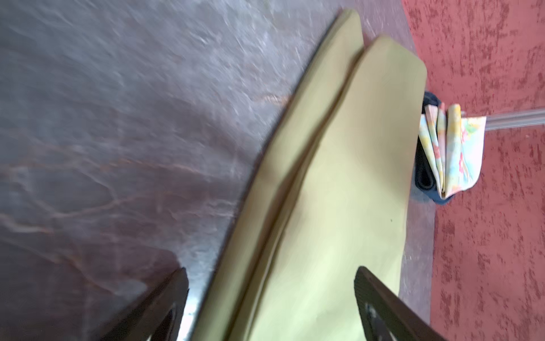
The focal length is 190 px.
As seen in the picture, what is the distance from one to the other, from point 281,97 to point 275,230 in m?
0.091

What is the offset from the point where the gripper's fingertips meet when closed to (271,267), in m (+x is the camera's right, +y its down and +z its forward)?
(0.001, 0.004, 0.020)

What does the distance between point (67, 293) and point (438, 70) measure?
2.450ft

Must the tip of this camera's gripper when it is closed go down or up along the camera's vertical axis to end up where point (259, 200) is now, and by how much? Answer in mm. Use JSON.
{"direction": "up", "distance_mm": 32}

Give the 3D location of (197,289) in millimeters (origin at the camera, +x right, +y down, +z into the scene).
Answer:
(-39, 60, 103)

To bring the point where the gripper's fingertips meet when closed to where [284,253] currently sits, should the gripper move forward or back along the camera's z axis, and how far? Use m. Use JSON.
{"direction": "forward", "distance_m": 0.026}

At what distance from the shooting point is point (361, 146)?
16.9 cm

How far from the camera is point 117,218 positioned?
81mm

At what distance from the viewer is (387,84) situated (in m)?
0.203

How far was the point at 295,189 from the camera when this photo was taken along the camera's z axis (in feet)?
0.428

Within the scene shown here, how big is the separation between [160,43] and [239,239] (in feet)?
0.345

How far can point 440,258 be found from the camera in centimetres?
62.0

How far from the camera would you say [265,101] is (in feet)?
0.447

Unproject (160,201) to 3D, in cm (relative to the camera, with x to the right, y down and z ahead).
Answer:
(-5.3, 1.4, 9.1)

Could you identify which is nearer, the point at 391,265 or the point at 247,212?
the point at 247,212

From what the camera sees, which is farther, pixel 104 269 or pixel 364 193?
pixel 364 193

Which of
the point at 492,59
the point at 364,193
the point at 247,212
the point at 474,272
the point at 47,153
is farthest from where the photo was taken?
the point at 474,272

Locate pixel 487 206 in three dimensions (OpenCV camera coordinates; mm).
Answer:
(664, 106, 584)

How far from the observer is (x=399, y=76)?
0.718ft

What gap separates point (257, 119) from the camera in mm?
131

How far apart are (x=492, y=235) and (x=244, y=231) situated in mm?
813

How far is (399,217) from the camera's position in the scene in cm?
19.7

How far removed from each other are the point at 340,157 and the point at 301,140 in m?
0.036

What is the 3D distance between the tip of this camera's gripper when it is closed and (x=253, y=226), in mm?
32

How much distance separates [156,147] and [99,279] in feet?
0.179

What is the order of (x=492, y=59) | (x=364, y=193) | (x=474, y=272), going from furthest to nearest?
(x=474, y=272), (x=492, y=59), (x=364, y=193)

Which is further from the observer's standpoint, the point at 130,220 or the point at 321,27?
the point at 321,27
